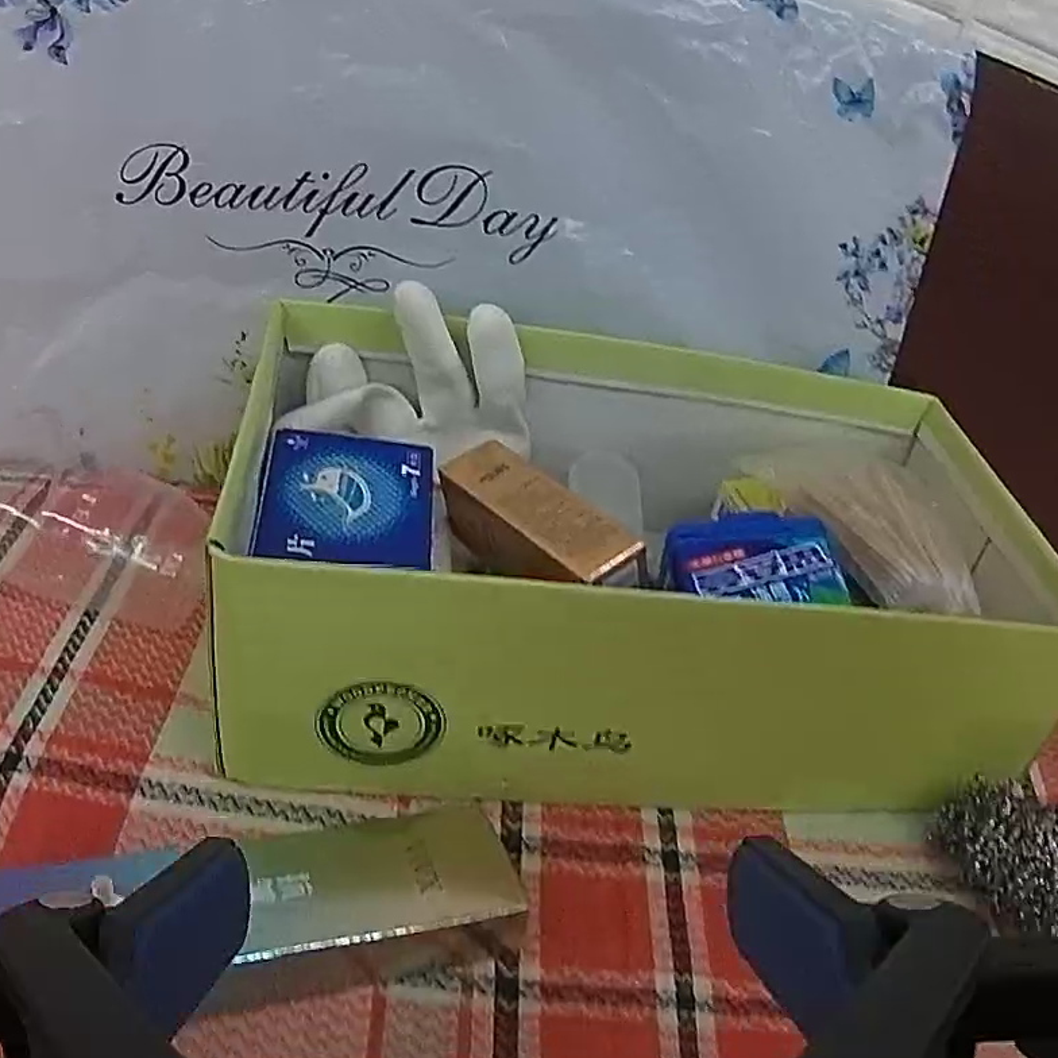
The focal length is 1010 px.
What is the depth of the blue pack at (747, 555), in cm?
32.0
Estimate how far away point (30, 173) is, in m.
0.343
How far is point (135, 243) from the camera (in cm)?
36.5
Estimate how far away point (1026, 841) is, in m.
0.282
